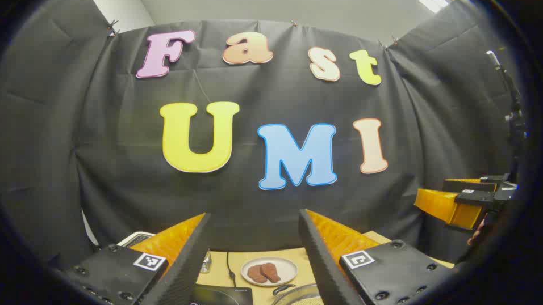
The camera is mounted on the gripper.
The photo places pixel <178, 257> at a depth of 2.8 inches.
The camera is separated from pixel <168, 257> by 2.8 inches.
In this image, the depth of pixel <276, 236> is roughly 30.8 inches.
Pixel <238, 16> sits 56.7 inches from the camera.
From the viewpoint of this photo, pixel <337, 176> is 32.1 inches away.
